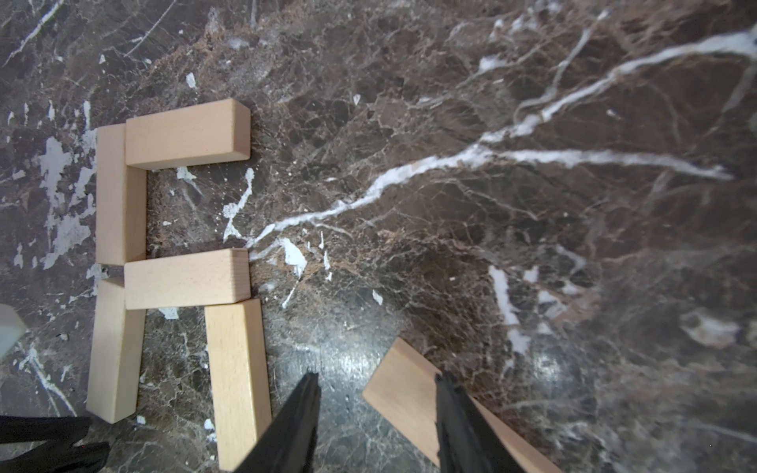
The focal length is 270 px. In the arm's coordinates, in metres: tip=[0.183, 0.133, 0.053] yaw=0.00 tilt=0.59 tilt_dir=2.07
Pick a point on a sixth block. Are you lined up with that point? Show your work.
Sixth block: pixel (409, 393)
Going straight down, the gripper lands at: (397, 356)
Offset right in the picture ~ 0.006 m
Offset up in the picture ~ -0.016 m
Picture right, in the arm's axes = (cos(yaw), sin(yaw)) = (cos(0.00), sin(0.00)) = (1.000, 0.000)
Picture up, in the arm's axes = (-sin(yaw), cos(yaw)) = (0.000, 1.000)
Move = offset right * picture right + offset up * picture up = 0.006 * (1.000, 0.000) + (-0.016) * (0.000, 1.000) = (0.006, -0.016) m
New position = tip + move = (0.183, 0.133) + (0.006, -0.016) = (0.189, 0.117) m
Distance to move = sqrt(0.006**2 + (-0.016)**2) = 0.017 m
Lined up (within 0.02 m)? 0.017 < 0.02, so yes
